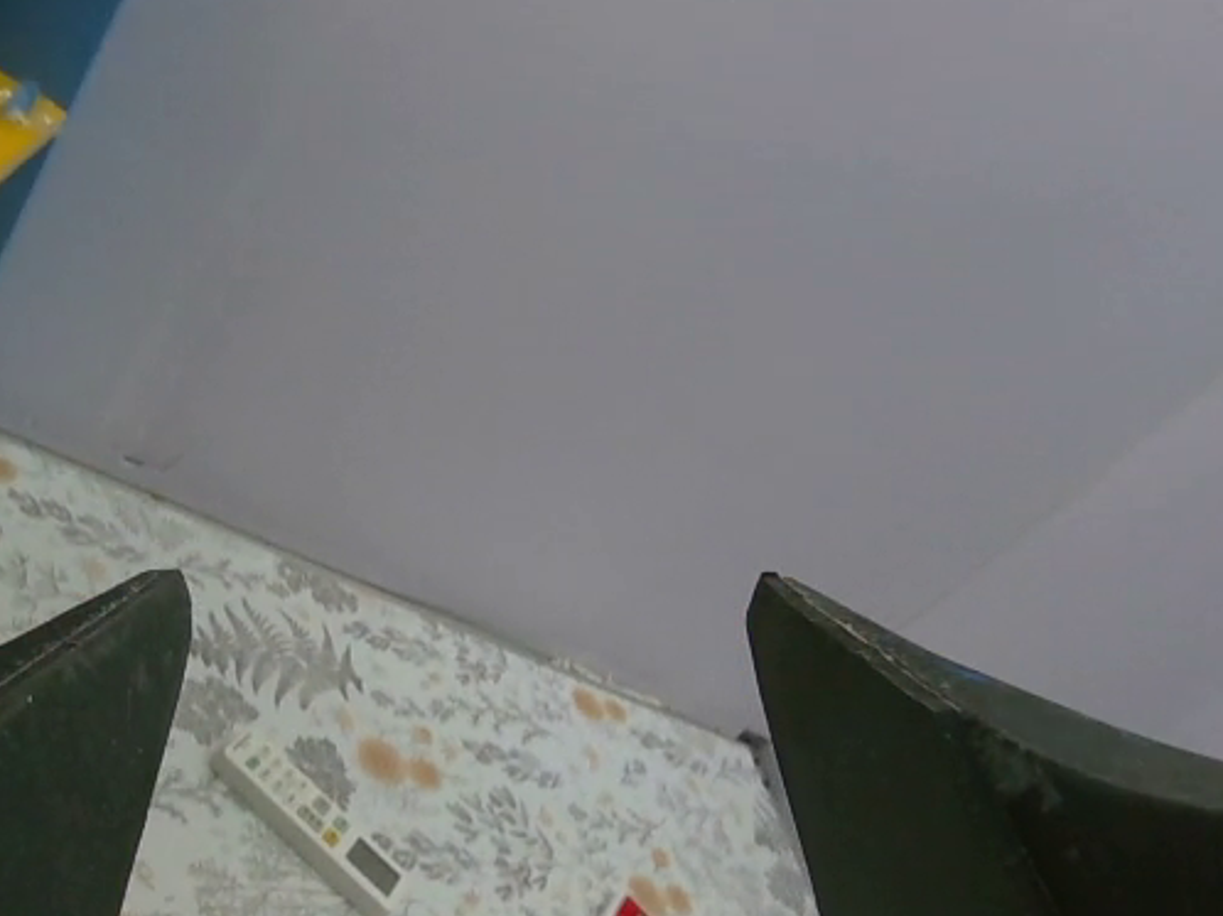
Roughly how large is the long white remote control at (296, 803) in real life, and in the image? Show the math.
True size ≈ 14.7 cm
Opposite edges: (230, 739), (396, 900)
Apparent size = √((396 − 230)² + (900 − 739)²) = 231 px
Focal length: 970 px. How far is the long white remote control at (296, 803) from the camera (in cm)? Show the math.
Distance from the camera = focal length × true size / apparent size = 970 × 14.7 / 231 = 61.7 cm
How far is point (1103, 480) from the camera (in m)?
0.944
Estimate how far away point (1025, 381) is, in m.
0.857
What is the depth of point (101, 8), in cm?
50.1
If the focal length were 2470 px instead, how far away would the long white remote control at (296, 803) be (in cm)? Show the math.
Distance from the camera = focal length × true size / apparent size = 2470 × 14.7 / 231 = 157.2 cm
